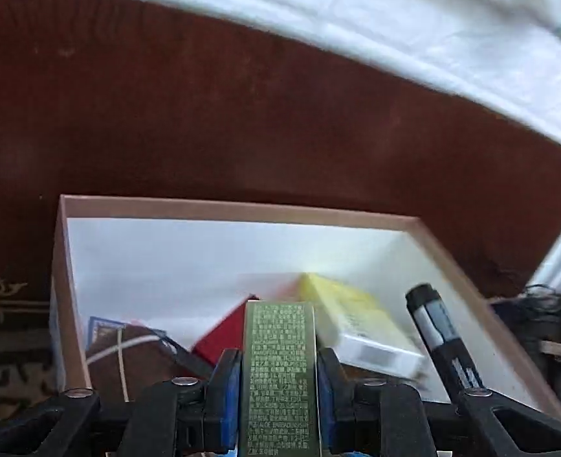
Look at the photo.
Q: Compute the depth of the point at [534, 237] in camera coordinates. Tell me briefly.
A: That's 0.570 m.
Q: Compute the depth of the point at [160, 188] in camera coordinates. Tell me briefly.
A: That's 0.303 m.
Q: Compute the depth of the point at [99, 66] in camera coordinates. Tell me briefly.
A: That's 0.240 m.
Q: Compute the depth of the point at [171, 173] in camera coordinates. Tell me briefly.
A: That's 0.300 m.
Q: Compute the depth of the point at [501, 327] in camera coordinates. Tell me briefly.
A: That's 0.338 m.
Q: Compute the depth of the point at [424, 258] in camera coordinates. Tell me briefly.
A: That's 0.401 m.
